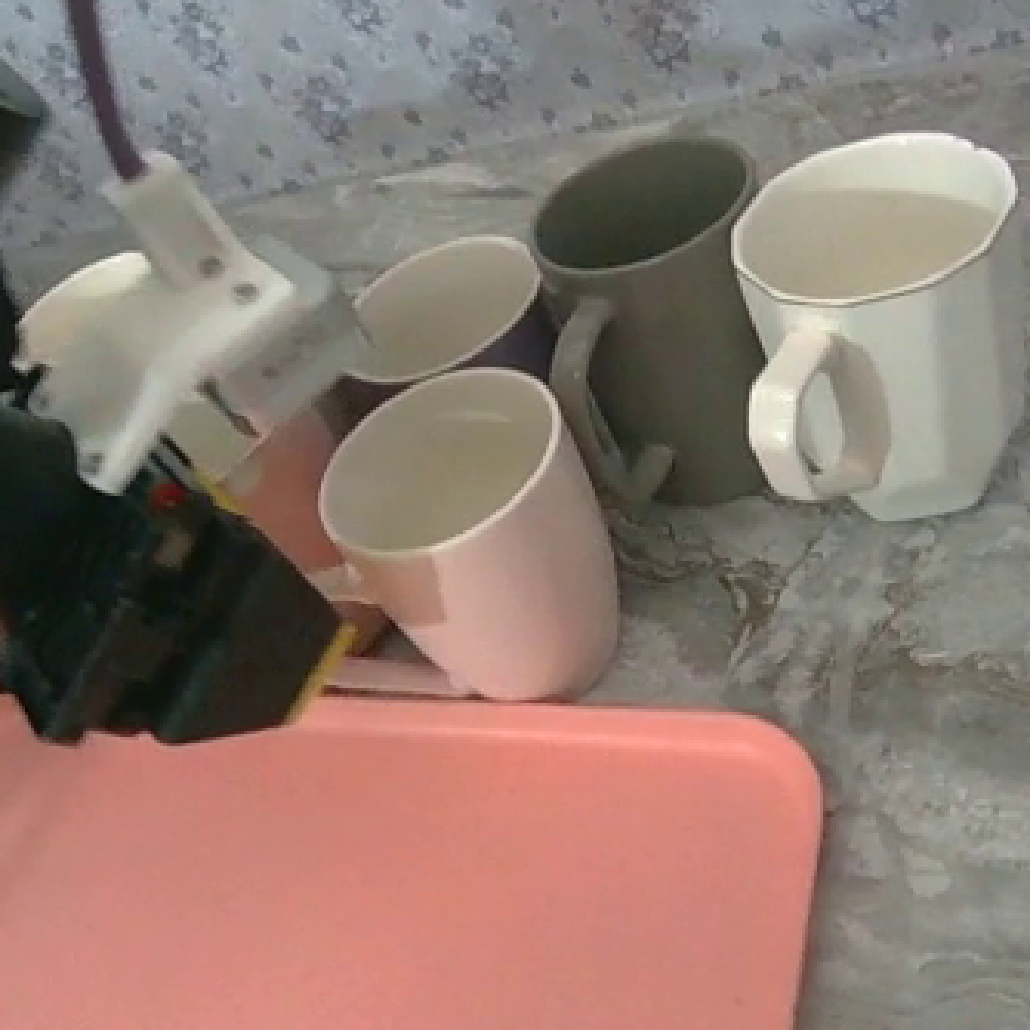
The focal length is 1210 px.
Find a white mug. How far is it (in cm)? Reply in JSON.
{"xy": [510, 538], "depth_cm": 35.2}
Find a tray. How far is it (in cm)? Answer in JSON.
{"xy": [380, 991], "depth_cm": 36.9}
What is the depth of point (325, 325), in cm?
30.4
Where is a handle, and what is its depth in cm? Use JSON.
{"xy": [812, 359], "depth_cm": 34.3}
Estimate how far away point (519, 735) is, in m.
0.415
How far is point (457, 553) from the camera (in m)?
0.349
